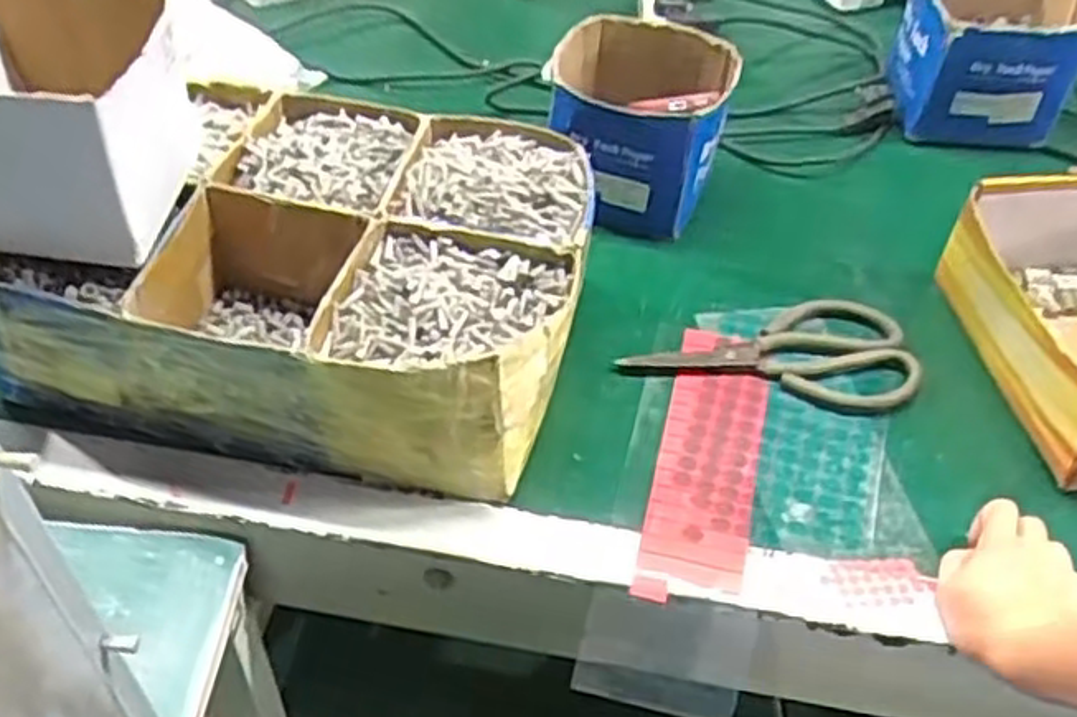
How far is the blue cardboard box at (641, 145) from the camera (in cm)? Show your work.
Edge pixels: (645, 19), (645, 238)
True size ≈ 18.9 cm
Size in pixels = 238 − 19 = 219 px
Focal length ≈ 1010 px
Distance = focal length × true size ÷ size in pixels = 1010 × 18.9 ÷ 219 = 87.2 cm
